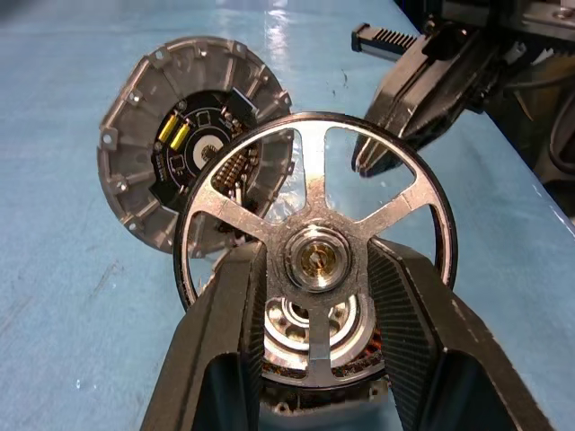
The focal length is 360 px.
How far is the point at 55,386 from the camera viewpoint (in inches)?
6.57

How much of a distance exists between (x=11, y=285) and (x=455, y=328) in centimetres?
24.2

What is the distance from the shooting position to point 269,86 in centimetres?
13.7

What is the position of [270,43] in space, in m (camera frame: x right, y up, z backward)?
(-0.022, 0.219, -0.430)

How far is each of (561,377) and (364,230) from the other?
0.146 metres

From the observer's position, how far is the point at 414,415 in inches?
2.66

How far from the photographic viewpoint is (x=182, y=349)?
0.062 metres

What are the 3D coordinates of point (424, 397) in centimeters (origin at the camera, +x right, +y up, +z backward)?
(2.5, -3.3, -6.6)

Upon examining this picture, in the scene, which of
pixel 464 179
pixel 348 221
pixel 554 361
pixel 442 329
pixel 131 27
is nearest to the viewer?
pixel 442 329

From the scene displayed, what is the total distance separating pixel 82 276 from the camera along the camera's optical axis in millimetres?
209

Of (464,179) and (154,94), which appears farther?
(464,179)

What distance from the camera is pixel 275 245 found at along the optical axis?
0.324ft

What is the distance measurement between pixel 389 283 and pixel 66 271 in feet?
0.673

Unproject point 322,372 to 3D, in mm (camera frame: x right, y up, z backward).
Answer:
(10, -48, -111)

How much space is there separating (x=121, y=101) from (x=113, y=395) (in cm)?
13.3

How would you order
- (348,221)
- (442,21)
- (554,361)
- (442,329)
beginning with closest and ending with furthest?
(442,329) → (348,221) → (442,21) → (554,361)

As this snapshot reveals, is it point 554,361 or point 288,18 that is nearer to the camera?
point 554,361

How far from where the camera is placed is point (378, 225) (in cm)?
9.9

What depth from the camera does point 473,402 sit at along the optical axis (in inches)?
2.32

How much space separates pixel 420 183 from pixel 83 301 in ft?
0.628

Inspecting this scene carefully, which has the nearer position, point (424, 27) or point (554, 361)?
point (424, 27)

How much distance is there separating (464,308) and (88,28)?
602 millimetres

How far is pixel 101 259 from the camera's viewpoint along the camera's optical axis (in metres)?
0.216
